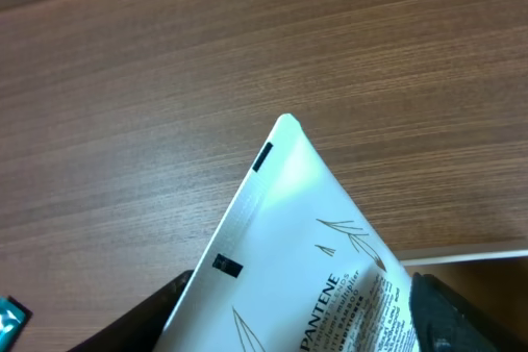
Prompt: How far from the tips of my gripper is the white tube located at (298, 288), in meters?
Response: 0.005 meters.

